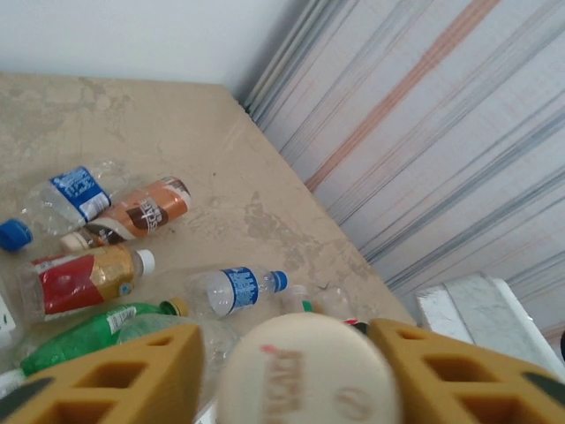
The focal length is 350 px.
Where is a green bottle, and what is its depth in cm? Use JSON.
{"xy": [94, 335], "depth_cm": 31.6}
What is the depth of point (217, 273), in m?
0.43
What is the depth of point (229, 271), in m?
0.44
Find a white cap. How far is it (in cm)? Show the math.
Pixel: (147, 260)
Edges: (143, 249), (150, 273)
Span in the image = sqrt((150 - 143)^2 + (273 - 249)^2) = 25 px
True span ≈ 2.9 cm
Distance = focal length * true span / span in the image = 350 * 2.9 / 25 = 40.6 cm
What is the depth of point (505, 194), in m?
0.61
